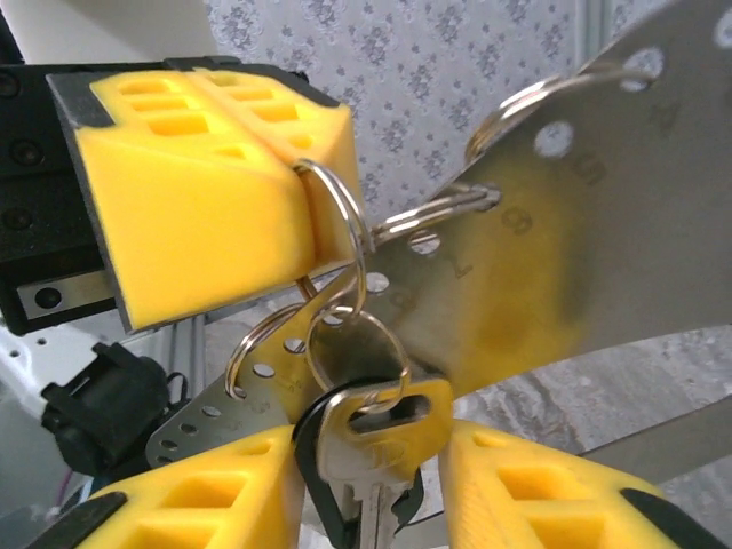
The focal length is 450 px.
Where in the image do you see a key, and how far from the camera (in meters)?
[378, 440], 0.084 meters

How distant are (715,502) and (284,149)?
1.281 feet

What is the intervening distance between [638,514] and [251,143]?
0.076 meters

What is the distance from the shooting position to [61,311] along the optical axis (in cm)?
12.3

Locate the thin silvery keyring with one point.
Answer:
[357, 235]

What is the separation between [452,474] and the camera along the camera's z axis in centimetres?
7.8

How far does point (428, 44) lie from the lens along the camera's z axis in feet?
2.123

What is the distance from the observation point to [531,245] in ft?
0.231

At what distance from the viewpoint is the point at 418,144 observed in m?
0.709

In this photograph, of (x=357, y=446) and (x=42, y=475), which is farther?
(x=42, y=475)

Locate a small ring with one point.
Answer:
(357, 357)

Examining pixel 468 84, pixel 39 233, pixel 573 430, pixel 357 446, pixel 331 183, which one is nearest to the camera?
pixel 331 183

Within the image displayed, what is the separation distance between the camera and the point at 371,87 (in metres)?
0.648

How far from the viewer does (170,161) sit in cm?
6.5

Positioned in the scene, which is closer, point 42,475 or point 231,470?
point 231,470

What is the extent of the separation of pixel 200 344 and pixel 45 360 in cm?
28.6

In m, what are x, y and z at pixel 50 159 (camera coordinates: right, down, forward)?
(-0.078, -0.029, 0.109)

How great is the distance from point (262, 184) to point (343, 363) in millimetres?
36

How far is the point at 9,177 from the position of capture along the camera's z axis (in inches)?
4.18

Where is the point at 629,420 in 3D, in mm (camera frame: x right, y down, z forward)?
(222, 123, 374)
